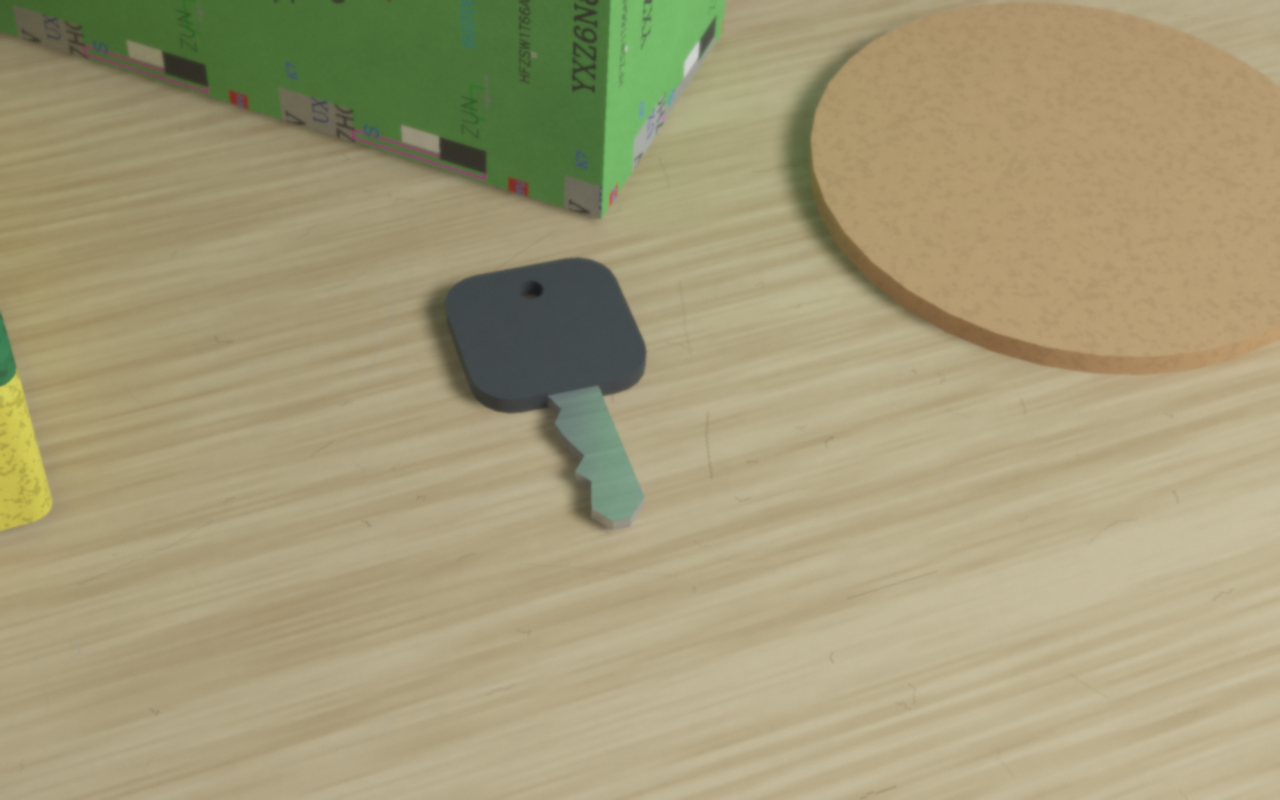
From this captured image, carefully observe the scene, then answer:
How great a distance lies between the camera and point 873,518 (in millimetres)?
280

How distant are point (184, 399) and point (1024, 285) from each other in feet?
0.420

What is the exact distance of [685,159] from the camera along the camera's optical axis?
1.084ft

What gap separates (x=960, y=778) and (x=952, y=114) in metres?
0.128

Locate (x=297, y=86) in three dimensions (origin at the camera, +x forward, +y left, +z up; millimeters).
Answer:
(324, 56, 51)

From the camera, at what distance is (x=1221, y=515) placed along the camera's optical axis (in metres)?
0.283

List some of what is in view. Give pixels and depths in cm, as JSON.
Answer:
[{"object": "key", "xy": [557, 363], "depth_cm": 29.3}]

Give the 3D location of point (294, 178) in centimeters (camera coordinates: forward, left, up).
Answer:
(32.3, 5.6, 3.6)

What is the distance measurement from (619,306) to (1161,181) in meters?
0.094

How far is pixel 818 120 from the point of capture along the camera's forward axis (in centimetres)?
33.2

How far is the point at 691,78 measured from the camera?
343mm

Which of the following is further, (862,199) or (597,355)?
(862,199)

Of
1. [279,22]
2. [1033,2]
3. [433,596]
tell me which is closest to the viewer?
[433,596]

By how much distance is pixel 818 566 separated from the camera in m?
0.273

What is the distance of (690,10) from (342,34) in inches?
2.28

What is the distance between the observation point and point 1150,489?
286 millimetres

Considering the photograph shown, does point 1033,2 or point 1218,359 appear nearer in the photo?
point 1218,359

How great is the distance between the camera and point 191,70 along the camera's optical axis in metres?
0.332
